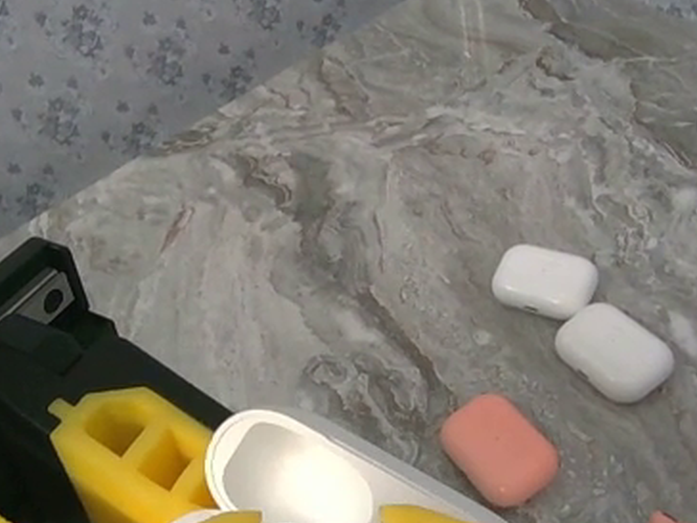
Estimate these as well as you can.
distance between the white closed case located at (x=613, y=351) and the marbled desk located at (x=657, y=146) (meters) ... 0.197
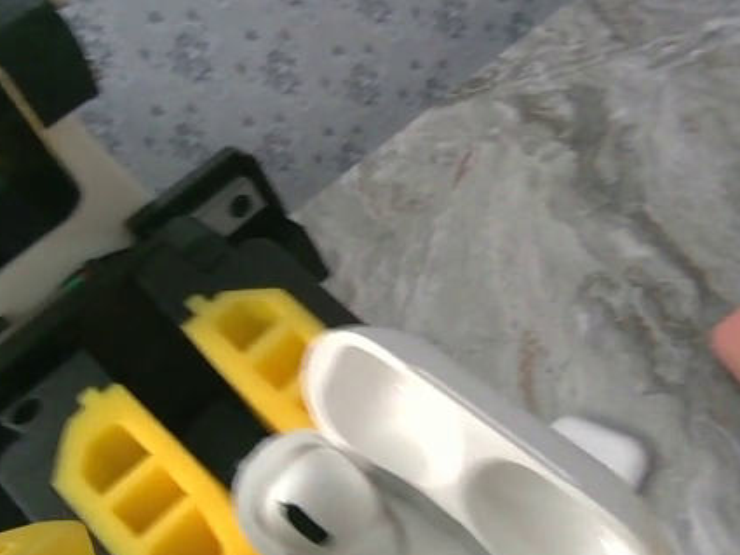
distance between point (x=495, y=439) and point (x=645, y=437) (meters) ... 0.320
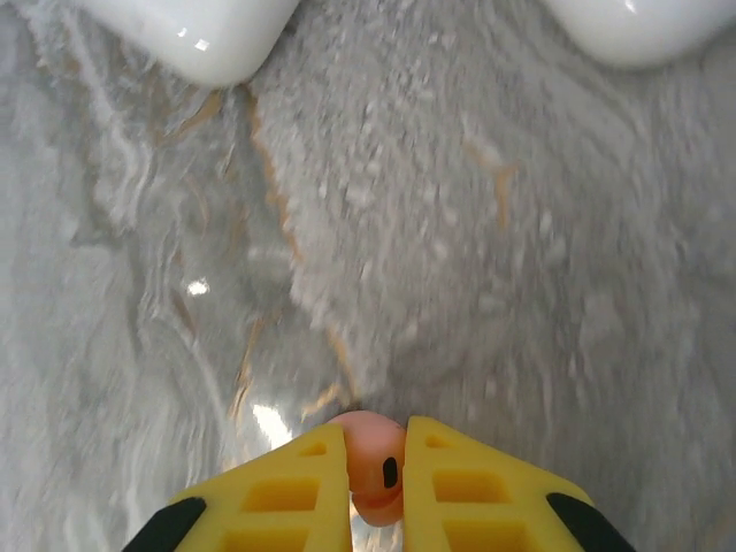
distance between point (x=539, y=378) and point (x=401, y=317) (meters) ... 0.032
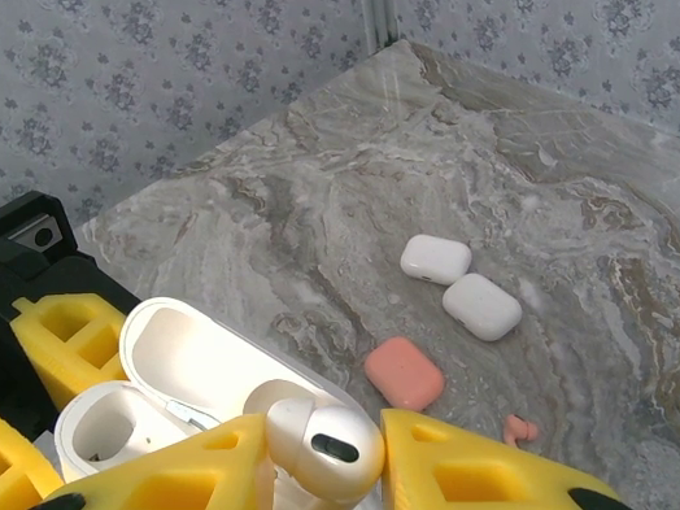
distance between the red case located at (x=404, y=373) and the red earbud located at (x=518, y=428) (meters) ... 0.086
